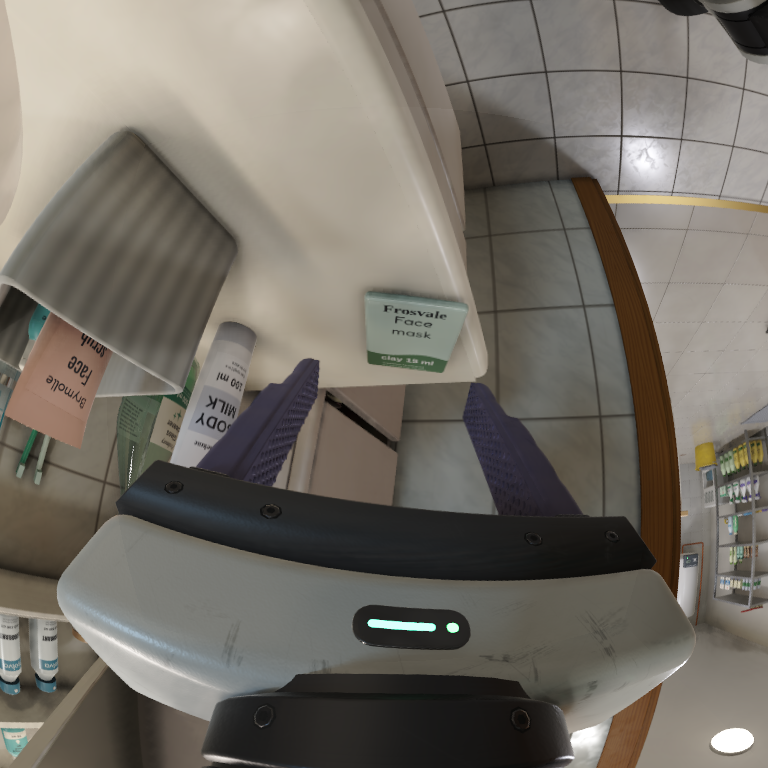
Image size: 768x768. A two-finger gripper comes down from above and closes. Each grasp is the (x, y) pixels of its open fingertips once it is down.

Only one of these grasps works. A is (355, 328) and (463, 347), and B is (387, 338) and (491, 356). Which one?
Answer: A

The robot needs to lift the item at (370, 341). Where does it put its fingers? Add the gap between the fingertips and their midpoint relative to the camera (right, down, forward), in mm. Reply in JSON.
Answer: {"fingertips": [[353, 328], [467, 341]], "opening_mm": 90, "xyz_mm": [21, -39, 272]}

